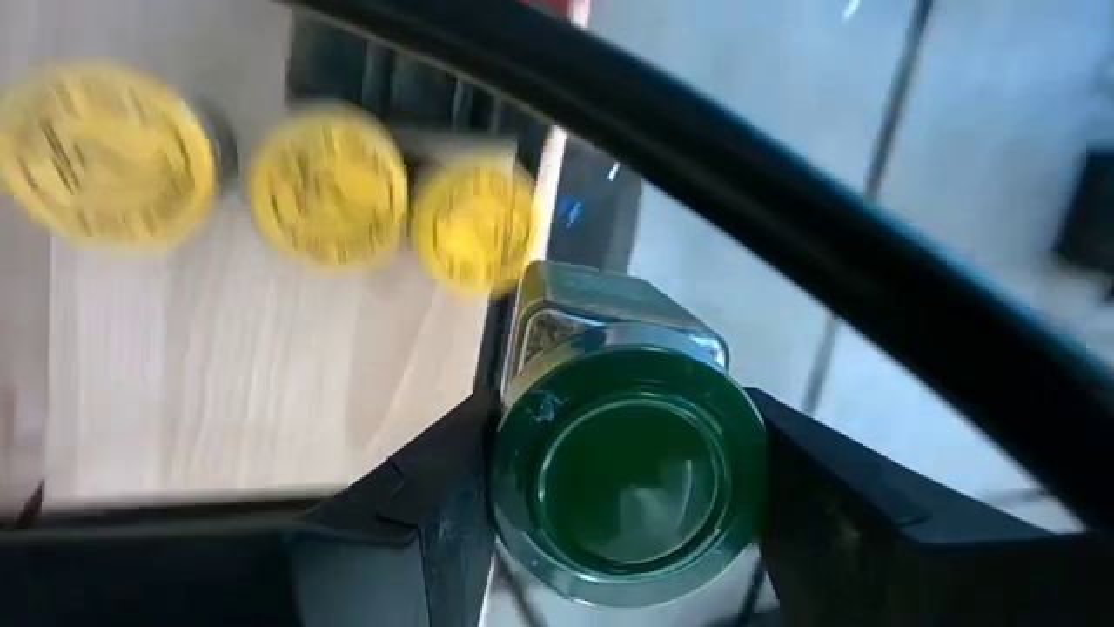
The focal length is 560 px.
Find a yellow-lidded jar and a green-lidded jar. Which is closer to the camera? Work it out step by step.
Yellow-lidded jar: at (326, 180), depth: about 17.6 cm
Green-lidded jar: at (629, 460), depth: about 8.6 cm
Comparison: 8.6 < 17.6
Answer: green-lidded jar
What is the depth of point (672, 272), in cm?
146.4
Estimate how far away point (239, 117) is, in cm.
25.0
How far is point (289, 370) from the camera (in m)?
0.292
